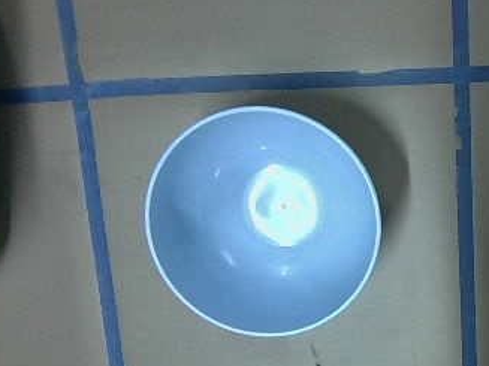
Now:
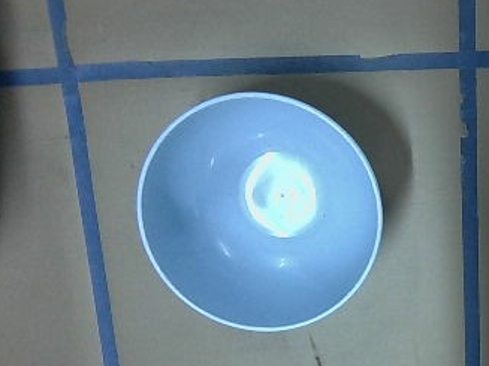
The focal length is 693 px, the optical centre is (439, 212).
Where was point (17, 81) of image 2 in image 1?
[29, 98]
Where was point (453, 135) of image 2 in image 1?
[449, 147]
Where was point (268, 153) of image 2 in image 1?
[270, 165]
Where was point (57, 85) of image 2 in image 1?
[68, 102]
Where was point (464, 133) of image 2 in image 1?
[458, 145]
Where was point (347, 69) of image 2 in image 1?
[346, 84]
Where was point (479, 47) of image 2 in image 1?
[472, 62]
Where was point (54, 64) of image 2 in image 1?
[65, 82]
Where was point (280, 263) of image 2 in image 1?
[282, 272]
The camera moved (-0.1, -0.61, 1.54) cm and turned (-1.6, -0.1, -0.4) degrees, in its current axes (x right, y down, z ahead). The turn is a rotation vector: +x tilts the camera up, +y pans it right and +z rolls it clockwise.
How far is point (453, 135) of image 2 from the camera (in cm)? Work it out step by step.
Match in image 1: (449, 147)
Lens distortion: small
Corrected for the turn = (449, 147) rotated by (1.6, 0.1, 0.4) degrees = (451, 127)
Parallax in y = 127 - 135 = -8 px, too small to triangulate
Estimated depth ≈ 42.3 cm
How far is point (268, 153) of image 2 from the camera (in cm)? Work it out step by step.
Match in image 1: (270, 165)
Lens distortion: small
Corrected for the turn = (270, 165) rotated by (1.6, 0.1, 0.4) degrees = (271, 144)
Parallax in y = 144 - 153 = -9 px, too small to triangulate
Estimated depth ≈ 41.5 cm
